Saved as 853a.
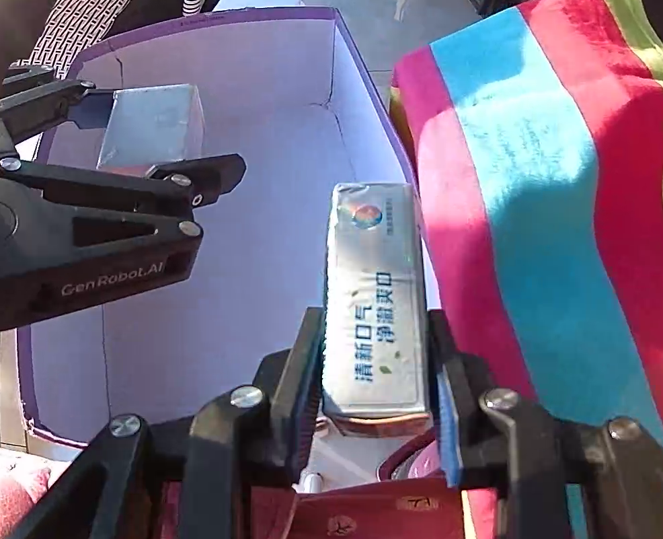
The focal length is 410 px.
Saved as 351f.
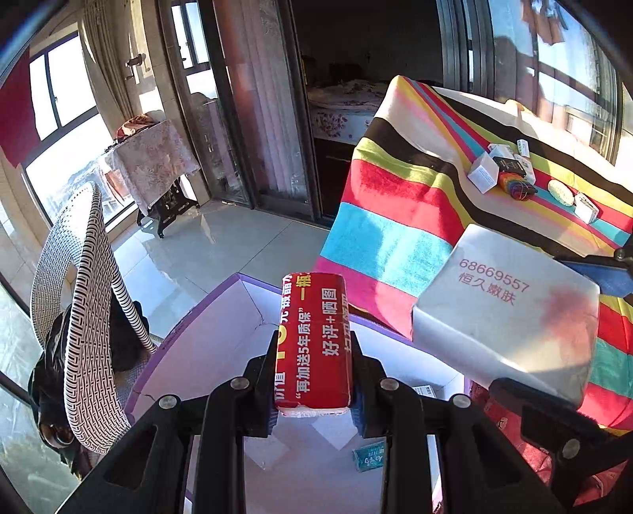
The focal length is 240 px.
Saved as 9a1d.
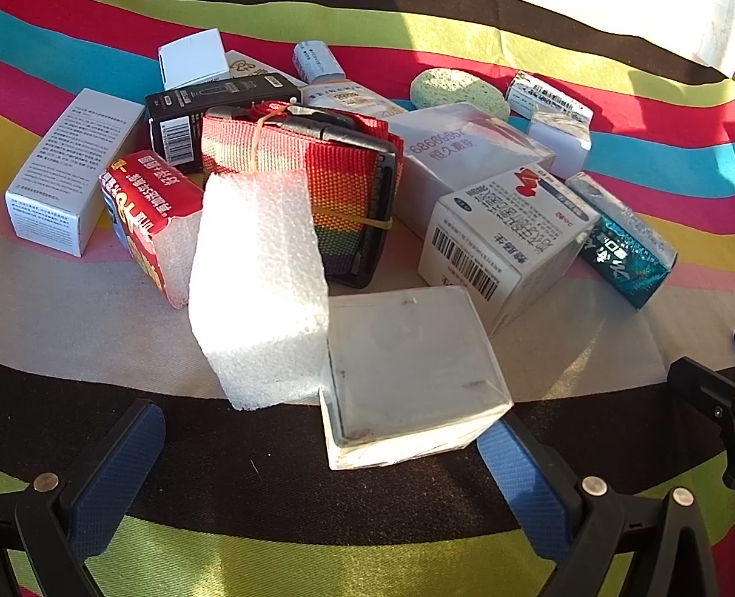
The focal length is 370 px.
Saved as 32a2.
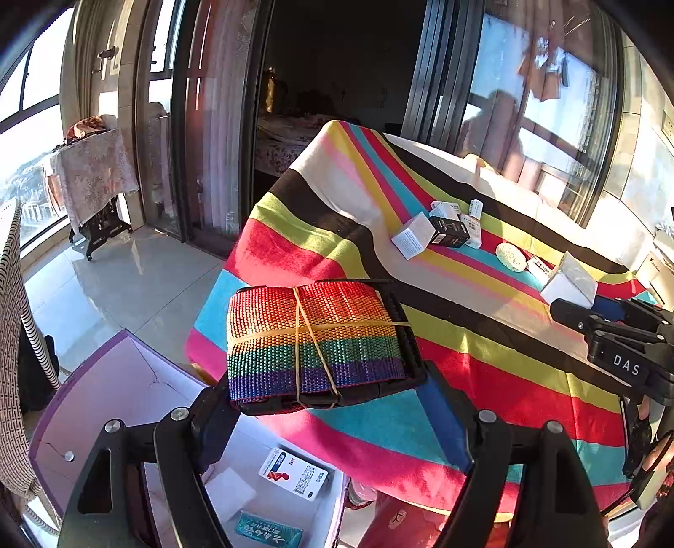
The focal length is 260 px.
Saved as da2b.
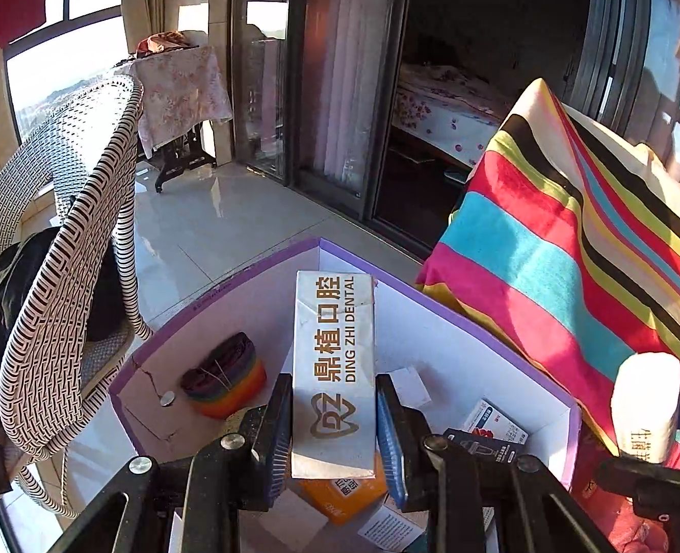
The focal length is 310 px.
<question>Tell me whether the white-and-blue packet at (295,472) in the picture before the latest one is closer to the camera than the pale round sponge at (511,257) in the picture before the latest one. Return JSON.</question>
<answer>{"value": true}</answer>
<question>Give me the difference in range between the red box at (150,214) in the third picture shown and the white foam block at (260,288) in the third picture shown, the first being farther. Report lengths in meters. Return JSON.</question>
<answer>{"value_m": 0.031}</answer>
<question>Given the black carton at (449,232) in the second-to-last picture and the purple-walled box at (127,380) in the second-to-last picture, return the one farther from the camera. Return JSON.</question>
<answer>{"value": "black carton"}</answer>
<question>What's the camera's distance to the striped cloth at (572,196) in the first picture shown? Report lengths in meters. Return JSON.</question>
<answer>{"value_m": 0.167}</answer>
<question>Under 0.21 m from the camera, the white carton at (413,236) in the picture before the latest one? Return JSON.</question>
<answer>{"value": false}</answer>
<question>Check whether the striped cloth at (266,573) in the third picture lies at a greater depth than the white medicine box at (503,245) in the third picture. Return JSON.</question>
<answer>{"value": false}</answer>
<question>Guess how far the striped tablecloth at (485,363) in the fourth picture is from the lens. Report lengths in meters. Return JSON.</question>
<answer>{"value_m": 0.243}</answer>
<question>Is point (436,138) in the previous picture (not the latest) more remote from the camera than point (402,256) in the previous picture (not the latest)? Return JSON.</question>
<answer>{"value": true}</answer>
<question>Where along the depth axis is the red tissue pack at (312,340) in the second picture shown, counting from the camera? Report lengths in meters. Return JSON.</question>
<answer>{"value_m": 0.090}</answer>
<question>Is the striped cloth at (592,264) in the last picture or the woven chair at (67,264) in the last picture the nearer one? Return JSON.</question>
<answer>{"value": "woven chair"}</answer>
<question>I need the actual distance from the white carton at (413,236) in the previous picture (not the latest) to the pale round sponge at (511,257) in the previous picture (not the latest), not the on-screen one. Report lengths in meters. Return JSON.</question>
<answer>{"value_m": 0.272}</answer>
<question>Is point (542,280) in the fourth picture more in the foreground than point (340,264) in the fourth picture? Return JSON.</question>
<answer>{"value": false}</answer>
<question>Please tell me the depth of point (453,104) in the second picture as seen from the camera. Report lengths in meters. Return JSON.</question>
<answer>{"value_m": 0.422}</answer>
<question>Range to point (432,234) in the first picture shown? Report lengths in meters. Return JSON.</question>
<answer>{"value_m": 0.182}</answer>
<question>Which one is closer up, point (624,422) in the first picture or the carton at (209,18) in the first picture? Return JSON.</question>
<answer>{"value": "point (624,422) in the first picture"}</answer>
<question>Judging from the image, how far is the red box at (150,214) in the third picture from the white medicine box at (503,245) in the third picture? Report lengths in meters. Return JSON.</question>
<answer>{"value_m": 0.114}</answer>
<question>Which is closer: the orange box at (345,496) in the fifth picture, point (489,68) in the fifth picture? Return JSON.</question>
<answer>{"value": "orange box at (345,496) in the fifth picture"}</answer>
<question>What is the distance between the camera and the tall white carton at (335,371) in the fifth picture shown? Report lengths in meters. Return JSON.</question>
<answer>{"value_m": 0.110}</answer>
